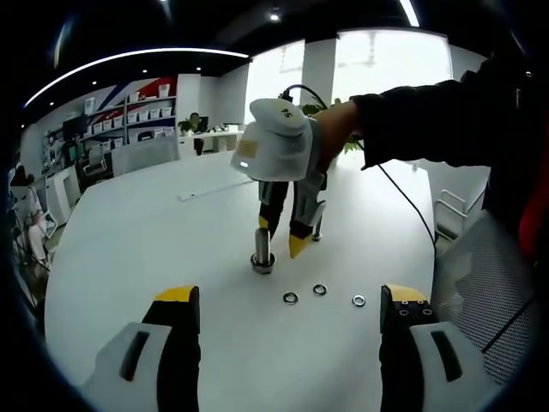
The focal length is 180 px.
Looking through the camera, the surface at 280,314 is about 189 mm away.
The distance from the camera to the surface at 400,314 is 67 mm.
From the viewpoint of this photo, the surface at 184,238 is 299 mm away.
